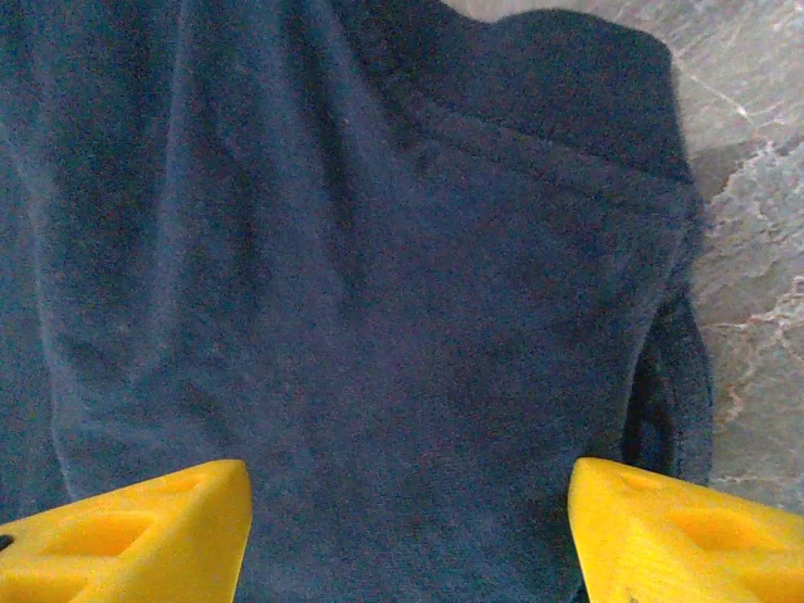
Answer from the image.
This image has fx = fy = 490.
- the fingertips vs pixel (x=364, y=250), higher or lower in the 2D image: lower
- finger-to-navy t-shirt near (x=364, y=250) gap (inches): 2.0
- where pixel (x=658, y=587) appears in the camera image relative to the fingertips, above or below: below
